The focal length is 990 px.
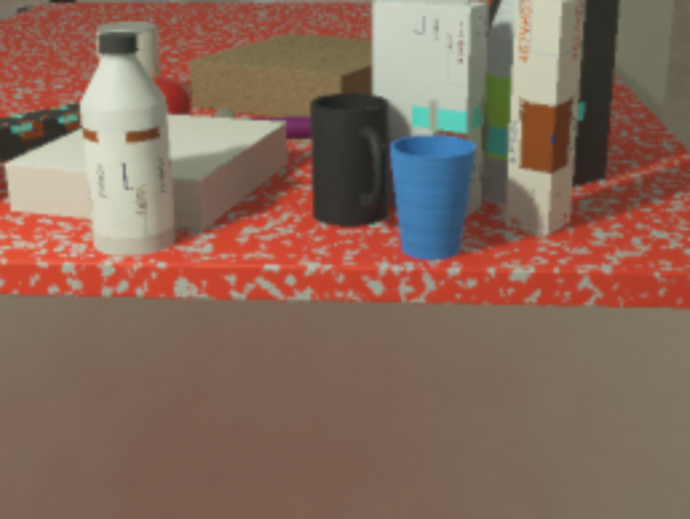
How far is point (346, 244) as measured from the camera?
2.653 ft

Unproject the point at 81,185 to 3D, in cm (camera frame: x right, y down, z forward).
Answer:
(-23.0, -6.5, 86.0)

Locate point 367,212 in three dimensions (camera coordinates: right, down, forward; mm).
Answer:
(19, -41, 846)

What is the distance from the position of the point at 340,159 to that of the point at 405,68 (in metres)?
0.10

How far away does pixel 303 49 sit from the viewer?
4.286 ft

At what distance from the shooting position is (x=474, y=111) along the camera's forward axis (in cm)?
83.9

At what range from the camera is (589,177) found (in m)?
0.95

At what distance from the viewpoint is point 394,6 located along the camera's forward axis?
82.5cm

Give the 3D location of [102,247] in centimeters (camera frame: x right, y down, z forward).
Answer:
(-19.4, -1.0, 79.5)

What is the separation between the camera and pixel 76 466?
1.70 meters

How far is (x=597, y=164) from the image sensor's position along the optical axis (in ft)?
3.12

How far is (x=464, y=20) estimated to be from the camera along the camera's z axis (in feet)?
2.62

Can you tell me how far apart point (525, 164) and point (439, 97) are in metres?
0.09

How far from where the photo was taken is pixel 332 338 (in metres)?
2.14
